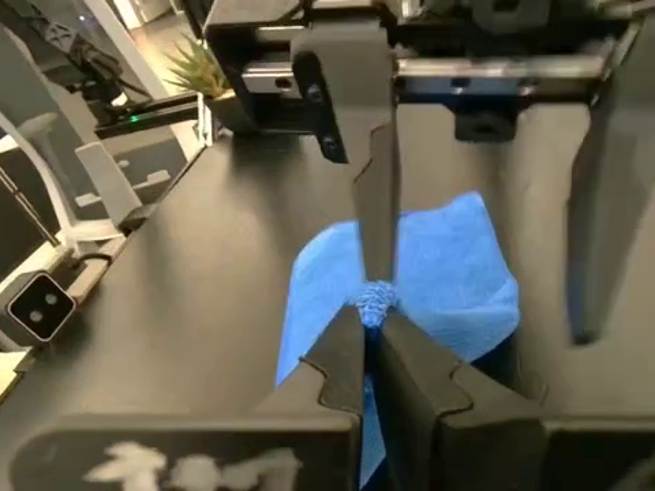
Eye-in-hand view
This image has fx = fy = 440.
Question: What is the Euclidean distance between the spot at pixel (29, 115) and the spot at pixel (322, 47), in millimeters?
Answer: 1411 mm.

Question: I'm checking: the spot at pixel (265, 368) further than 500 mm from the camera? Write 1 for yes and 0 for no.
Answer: 0

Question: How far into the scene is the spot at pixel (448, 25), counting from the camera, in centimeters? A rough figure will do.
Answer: 13 cm.

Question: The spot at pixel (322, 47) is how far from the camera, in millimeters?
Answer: 125 mm.

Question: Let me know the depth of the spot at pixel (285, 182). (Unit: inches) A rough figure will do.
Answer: 17 in.

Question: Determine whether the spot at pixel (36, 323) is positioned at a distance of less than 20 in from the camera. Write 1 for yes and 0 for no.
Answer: 1

